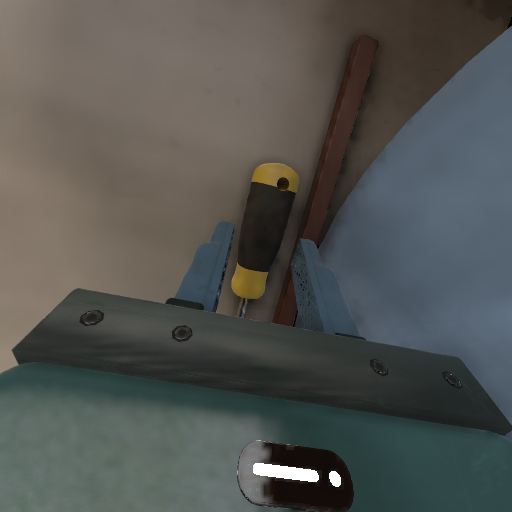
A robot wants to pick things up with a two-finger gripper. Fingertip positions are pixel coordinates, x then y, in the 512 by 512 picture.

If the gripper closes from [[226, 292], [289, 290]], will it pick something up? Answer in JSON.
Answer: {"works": false, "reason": "off_balance"}

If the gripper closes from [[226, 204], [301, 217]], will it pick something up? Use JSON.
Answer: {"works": true}

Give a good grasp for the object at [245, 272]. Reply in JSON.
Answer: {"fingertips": [[225, 225], [291, 239]]}

